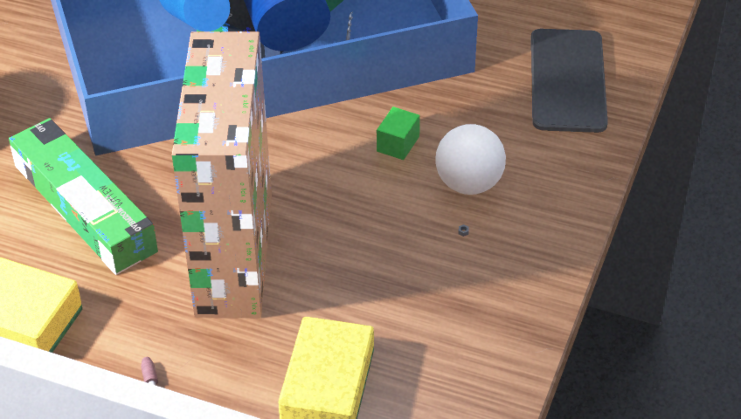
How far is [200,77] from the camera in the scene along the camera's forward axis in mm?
1250

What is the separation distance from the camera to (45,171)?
1.404 metres

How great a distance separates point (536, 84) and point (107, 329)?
0.513m

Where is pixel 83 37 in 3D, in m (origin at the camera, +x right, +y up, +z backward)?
(-0.307, 0.184, -1.598)

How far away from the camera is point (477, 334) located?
1.314 meters

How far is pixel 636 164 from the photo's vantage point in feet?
4.822

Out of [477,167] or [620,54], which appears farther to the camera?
[620,54]

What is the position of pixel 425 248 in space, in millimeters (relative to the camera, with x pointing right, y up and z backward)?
(51, -36, -1386)

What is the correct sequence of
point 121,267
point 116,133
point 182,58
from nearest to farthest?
1. point 121,267
2. point 116,133
3. point 182,58

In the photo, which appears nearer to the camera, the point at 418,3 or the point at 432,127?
the point at 432,127

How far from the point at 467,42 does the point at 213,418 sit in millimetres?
689

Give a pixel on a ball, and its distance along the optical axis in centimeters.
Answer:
(470,159), 138.7 centimeters

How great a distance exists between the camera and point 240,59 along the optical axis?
126.5 centimetres

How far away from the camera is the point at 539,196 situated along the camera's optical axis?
4.698 feet

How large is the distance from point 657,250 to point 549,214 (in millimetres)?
932

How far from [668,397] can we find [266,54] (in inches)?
41.69

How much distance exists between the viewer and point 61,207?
140.3 centimetres

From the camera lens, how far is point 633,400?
2.317 meters
